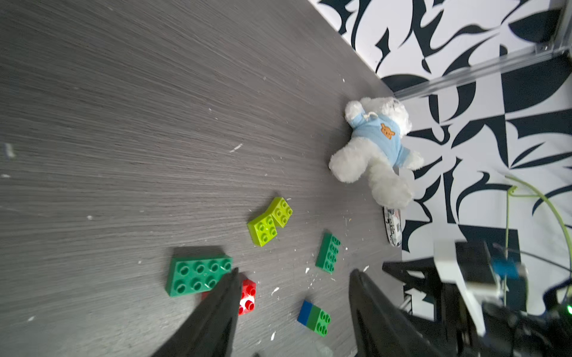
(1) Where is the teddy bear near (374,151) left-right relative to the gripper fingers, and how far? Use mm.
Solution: Estimate: 185 mm to the right.
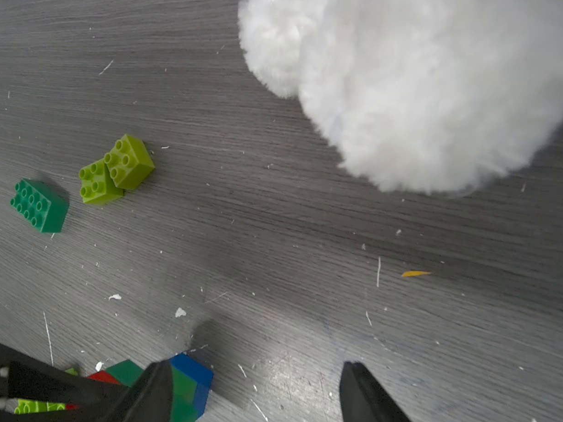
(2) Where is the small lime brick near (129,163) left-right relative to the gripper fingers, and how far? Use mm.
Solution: Estimate: 113 mm to the left.
